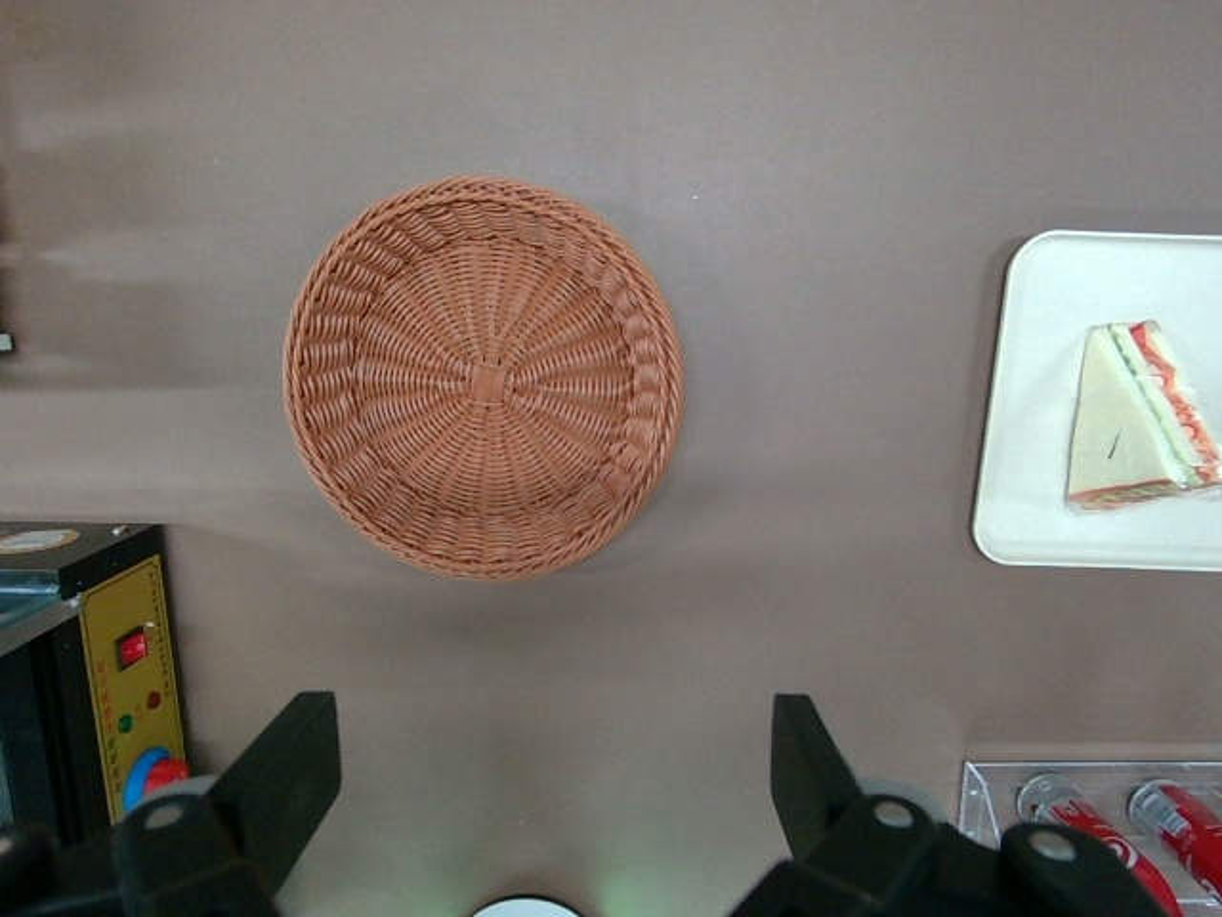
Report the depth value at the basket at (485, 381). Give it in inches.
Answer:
23.0 inches
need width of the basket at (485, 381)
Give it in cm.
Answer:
28.9 centimeters
